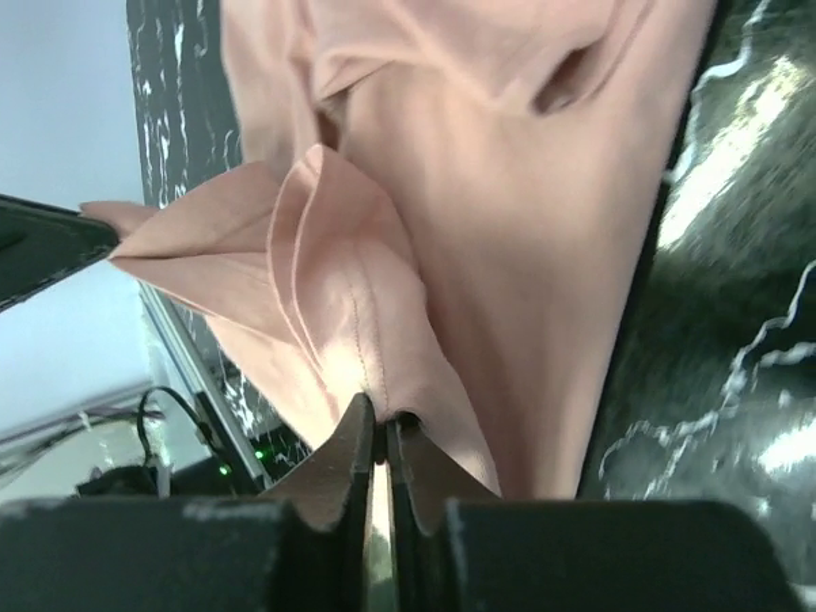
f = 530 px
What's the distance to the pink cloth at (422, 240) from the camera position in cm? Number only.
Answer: 19.0
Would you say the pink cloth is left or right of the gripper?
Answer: right
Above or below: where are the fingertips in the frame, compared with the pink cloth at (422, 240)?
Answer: below
